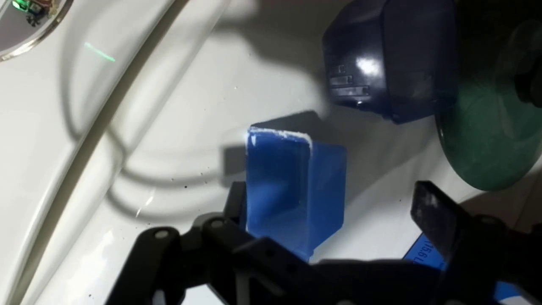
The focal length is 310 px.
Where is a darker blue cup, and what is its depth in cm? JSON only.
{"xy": [389, 59], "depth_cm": 17.8}
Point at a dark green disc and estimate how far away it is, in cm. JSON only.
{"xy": [487, 148], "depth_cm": 32.8}
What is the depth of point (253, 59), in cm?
20.9
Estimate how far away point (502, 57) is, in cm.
30.8
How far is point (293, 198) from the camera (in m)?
0.189
